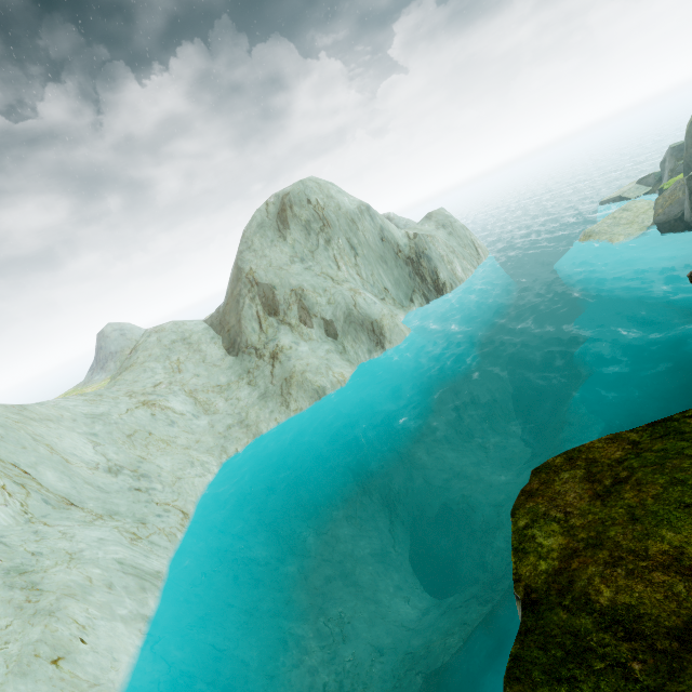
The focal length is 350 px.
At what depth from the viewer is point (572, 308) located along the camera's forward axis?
3130 cm

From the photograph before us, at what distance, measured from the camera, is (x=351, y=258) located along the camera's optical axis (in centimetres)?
2842

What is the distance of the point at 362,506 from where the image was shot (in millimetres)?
18719

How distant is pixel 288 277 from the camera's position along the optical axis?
84.5ft

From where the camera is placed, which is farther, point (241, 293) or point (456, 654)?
point (241, 293)

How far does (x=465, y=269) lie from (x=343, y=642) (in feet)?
93.6

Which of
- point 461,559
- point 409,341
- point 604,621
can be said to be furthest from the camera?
point 409,341

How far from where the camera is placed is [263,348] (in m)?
23.9

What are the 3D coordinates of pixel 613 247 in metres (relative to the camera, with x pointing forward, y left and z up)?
(23.92, -18.50, 6.84)

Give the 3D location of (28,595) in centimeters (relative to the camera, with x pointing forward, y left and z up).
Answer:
(976, 895, -703)

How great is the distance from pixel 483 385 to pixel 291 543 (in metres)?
17.0

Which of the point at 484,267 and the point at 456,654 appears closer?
the point at 456,654

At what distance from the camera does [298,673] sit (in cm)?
1202

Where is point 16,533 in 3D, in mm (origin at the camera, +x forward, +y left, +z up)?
(11086, 10549, -6011)

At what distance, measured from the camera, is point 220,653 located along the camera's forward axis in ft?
37.9

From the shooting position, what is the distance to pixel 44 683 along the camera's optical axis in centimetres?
870

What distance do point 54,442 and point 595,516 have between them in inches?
733

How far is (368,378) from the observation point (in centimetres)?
2242

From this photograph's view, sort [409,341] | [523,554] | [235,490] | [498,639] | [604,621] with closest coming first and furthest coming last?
1. [604,621]
2. [523,554]
3. [498,639]
4. [235,490]
5. [409,341]

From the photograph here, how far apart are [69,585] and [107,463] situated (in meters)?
6.26

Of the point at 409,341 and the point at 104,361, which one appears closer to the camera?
the point at 409,341

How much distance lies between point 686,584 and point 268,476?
1849 centimetres

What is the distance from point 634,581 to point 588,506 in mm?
1033
